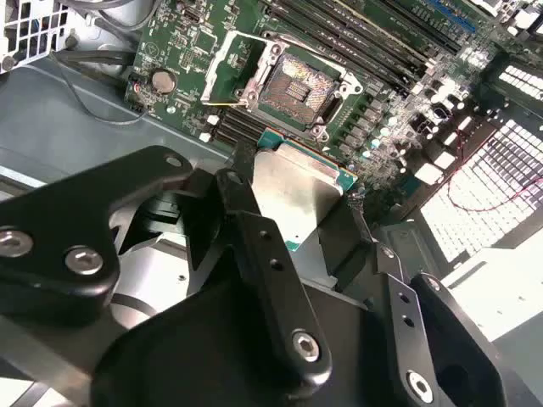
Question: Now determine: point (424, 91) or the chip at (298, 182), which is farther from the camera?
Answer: Point (424, 91).

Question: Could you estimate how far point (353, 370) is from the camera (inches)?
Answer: About 2.9 in.

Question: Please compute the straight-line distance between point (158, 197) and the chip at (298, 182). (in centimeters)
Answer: About 6.2 cm.

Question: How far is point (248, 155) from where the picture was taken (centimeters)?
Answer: About 13.2 cm.

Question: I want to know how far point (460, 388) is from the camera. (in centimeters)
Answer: About 9.1 cm.

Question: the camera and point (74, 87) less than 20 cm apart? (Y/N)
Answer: N.

